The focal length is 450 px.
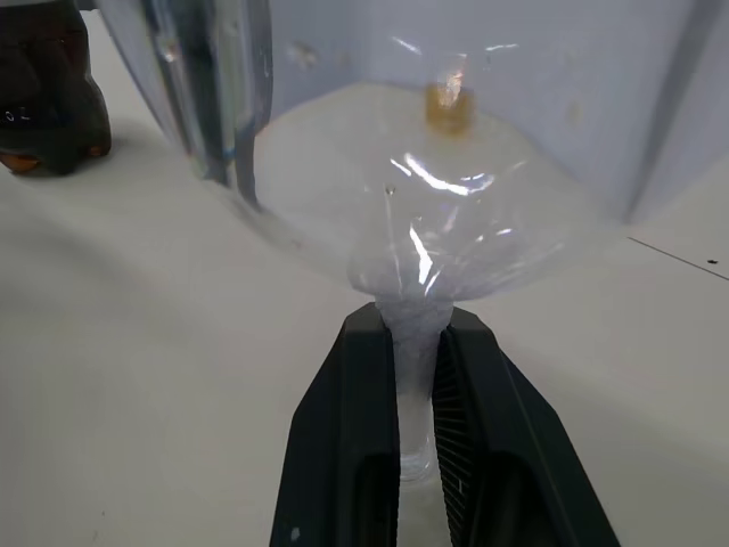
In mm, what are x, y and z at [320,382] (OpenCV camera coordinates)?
(-6, 17, 70)

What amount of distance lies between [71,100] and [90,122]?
0.013 meters

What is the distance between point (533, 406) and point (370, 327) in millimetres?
29

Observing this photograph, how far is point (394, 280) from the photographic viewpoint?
0.074 m

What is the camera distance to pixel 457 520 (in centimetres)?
7.1

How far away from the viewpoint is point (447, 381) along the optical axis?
7.4 centimetres

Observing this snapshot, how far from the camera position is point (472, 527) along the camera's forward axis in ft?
0.218

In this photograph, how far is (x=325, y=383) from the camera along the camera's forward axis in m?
0.070

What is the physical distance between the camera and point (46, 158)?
22.8 centimetres

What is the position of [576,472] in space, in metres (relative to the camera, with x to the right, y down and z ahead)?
(0.030, 0.027, 0.060)

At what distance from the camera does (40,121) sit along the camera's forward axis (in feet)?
0.729

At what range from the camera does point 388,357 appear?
7.3cm

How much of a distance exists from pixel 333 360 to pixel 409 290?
0.017 meters

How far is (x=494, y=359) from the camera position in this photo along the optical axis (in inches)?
2.85

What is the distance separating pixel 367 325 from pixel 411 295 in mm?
12

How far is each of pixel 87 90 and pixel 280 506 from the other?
0.248 m

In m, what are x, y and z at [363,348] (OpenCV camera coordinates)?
(0.001, 0.012, 0.074)
